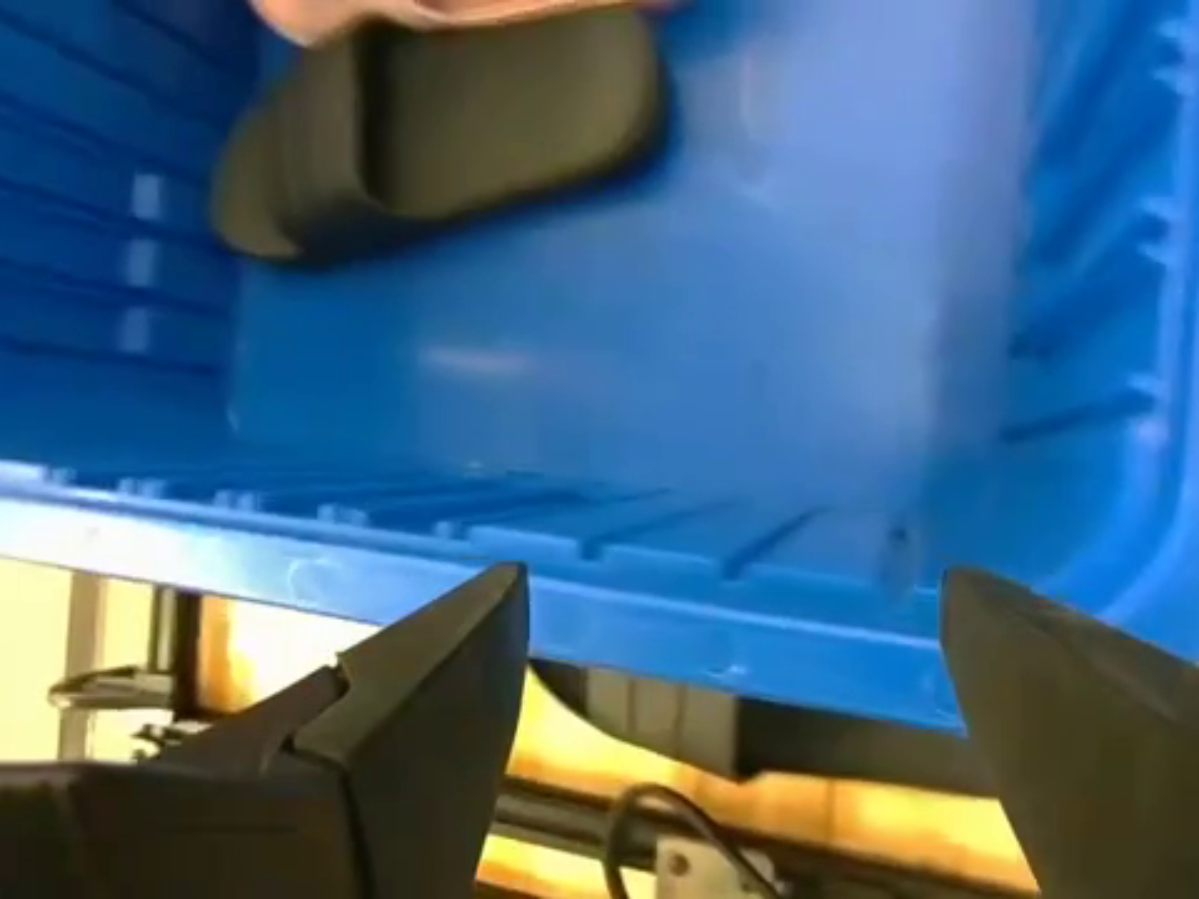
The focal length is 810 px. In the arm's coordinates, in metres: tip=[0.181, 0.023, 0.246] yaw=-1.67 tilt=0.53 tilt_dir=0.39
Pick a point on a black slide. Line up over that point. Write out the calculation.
Black slide: pixel (420, 128)
Going straight down, the gripper lands at: (793, 580)
Error right in the image: about -0.188 m
Error up in the image: about 0.206 m
Image right, in the arm's axes = (cos(yaw), sin(yaw)) = (cos(-1.67), sin(-1.67)) = (-0.099, -0.995)
Image up, in the arm's axes = (-sin(yaw), cos(yaw)) = (0.995, -0.099)
Move = error right * image right + error up * image up = -0.188 * (-0.099, -0.995) + 0.206 * (0.995, -0.099) = (0.224, 0.167) m
New position = tip + move = (0.181, 0.023) + (0.224, 0.167) = (0.405, 0.190) m
Distance to move = sqrt(0.224^2 + 0.167^2) = 0.279 m
Lined up to begin with (within 0.02 m)? 0.279 >= 0.02, so no
